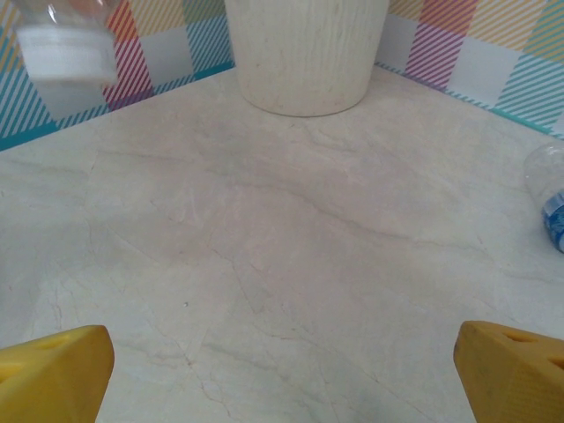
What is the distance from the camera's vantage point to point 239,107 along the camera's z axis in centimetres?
55.2

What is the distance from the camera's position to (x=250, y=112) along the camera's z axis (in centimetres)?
54.1

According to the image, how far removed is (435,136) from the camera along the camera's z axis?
49.2cm

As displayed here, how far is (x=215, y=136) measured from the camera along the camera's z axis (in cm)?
49.7

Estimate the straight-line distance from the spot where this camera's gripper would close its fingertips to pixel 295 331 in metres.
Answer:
0.213

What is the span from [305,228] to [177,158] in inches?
8.12

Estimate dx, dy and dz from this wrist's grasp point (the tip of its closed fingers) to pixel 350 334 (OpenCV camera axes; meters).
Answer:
(0.060, 0.068, 0.200)

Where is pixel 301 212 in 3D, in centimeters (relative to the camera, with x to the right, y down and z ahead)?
(2.7, 0.0, 39.1)

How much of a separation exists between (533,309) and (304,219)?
22.7 centimetres

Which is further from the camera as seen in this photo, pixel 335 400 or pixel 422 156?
pixel 422 156

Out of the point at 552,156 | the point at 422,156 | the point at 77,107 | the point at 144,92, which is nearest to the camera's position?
the point at 552,156

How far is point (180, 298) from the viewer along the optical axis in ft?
1.044

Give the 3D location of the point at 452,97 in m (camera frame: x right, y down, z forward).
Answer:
(0.289, -0.191, 0.568)

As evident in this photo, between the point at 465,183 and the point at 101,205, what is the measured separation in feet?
1.434

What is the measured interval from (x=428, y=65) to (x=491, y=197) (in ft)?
1.068

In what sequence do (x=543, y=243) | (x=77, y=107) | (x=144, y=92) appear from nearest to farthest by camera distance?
(x=543, y=243) → (x=77, y=107) → (x=144, y=92)

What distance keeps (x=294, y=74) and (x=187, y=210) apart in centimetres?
24.0

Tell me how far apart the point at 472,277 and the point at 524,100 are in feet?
1.185

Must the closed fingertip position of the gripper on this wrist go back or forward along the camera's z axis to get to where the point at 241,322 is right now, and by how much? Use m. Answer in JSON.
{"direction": "forward", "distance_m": 0.209}

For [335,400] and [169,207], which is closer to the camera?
[335,400]

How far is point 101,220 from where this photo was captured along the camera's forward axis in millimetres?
387

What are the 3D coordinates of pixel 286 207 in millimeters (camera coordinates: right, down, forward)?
(10, -6, 398)

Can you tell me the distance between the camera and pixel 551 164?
1.232 feet

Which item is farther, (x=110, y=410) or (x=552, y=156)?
(x=552, y=156)

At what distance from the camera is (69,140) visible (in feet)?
1.622

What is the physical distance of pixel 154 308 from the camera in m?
0.311

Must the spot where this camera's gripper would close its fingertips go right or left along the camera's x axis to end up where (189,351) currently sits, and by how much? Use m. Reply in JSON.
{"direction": "left", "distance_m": 0.074}
